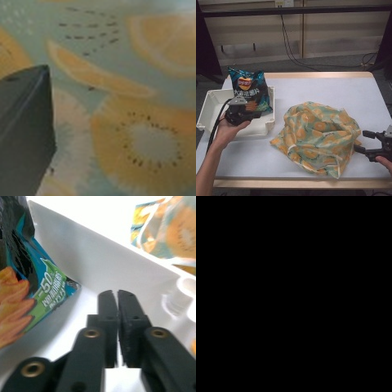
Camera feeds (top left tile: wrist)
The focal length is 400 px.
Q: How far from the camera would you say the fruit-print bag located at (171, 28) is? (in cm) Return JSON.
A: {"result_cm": 11.9}
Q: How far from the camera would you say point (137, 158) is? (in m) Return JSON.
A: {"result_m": 0.159}
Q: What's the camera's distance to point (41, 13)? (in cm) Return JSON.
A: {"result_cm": 12.8}
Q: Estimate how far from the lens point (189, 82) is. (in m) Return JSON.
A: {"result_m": 0.125}
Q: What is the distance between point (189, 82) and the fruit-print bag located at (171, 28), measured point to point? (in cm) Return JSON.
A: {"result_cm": 1.8}
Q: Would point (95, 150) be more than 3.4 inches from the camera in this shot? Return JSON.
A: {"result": true}
